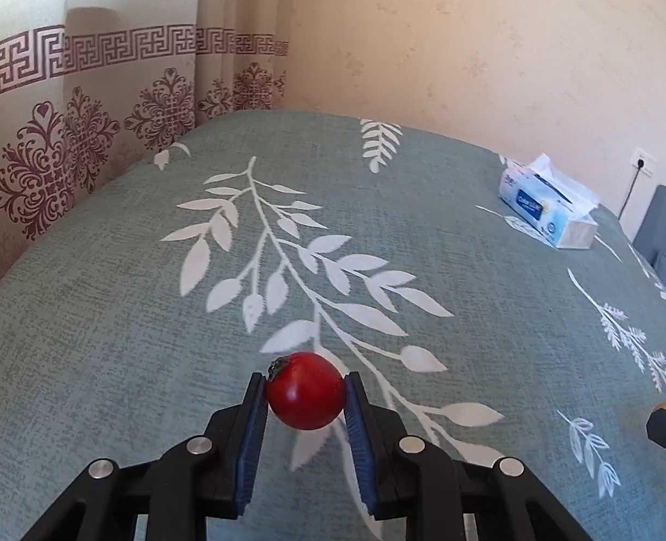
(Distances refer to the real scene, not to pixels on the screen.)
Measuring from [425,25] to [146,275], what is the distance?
3.640 ft

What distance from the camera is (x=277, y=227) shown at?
0.850 feet

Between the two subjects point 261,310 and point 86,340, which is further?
point 261,310

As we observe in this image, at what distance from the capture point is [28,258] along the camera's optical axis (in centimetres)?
15.9

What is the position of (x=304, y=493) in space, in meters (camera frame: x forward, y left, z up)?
(0.115, 0.010, -0.091)

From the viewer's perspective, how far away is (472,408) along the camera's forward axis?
0.161 meters

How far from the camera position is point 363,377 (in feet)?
0.547

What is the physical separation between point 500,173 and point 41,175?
1.901 feet

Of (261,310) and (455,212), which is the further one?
(455,212)

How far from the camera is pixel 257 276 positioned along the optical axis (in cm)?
21.3

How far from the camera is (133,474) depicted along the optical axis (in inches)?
2.33

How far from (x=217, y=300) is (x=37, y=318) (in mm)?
115

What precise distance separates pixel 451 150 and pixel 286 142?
0.817 ft

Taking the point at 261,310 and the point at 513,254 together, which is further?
the point at 513,254

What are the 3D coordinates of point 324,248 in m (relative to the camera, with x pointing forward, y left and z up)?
(0.249, 0.006, 0.016)

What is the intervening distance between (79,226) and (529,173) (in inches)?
19.94

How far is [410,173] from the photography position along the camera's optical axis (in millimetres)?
399

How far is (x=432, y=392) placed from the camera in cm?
16.6

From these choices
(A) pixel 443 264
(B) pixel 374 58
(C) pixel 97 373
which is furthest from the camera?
(B) pixel 374 58

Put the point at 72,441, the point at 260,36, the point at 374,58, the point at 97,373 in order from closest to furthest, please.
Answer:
the point at 72,441 < the point at 97,373 < the point at 260,36 < the point at 374,58

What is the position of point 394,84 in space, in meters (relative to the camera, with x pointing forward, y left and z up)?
(0.961, -0.210, 0.611)

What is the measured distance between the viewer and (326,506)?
0.365 ft

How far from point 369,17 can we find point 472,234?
93.4cm
